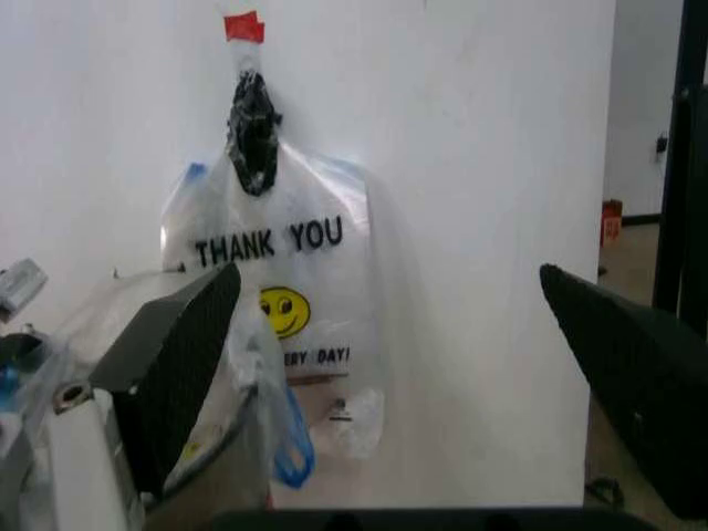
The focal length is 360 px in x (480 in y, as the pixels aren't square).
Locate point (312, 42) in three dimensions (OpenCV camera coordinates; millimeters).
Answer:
(-54, -246, 519)

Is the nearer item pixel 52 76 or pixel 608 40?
pixel 608 40

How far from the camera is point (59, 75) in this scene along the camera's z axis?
0.569m

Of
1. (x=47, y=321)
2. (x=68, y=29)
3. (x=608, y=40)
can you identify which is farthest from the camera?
(x=47, y=321)

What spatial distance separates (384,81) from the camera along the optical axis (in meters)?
0.518

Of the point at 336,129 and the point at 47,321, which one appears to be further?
the point at 47,321

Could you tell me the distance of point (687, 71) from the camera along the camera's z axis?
0.780 metres

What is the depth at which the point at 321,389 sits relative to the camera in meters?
0.553

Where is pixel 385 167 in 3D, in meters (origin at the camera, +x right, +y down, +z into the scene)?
(0.053, -0.113, 0.540)

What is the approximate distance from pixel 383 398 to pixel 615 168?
2371 millimetres

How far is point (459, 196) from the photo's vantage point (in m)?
0.537

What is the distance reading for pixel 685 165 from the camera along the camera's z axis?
0.803 metres

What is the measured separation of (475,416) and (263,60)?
0.540 metres

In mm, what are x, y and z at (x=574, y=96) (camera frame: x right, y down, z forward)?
(316, -181, 499)

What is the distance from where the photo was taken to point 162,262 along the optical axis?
568 millimetres

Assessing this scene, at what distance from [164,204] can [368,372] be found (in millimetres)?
390

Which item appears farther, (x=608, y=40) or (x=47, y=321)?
(x=47, y=321)

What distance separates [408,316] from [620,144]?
230.8cm

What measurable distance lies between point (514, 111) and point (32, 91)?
2.481ft

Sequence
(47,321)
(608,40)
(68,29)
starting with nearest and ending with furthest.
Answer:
1. (608,40)
2. (68,29)
3. (47,321)

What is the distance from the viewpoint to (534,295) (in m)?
0.551

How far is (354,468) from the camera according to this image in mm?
637

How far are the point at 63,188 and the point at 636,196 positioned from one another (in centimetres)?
276.1
